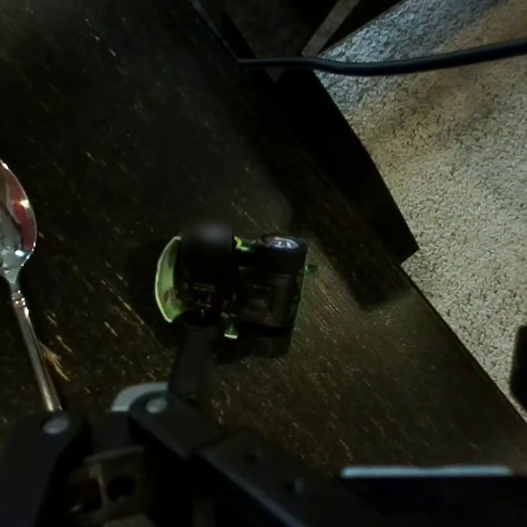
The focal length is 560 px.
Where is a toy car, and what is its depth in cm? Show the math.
Location: (228, 277)
Edge pixels: (157, 269), (300, 302)
Span in pixels = √((300 − 157)² + (302 − 269)²) = 147 px
Real span ≈ 8.6 cm
Depth = focal length × real span / span in pixels = 560 × 8.6 / 147 = 32.8 cm
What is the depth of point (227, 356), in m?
0.346
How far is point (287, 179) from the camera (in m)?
0.364
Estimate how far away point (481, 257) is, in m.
0.844
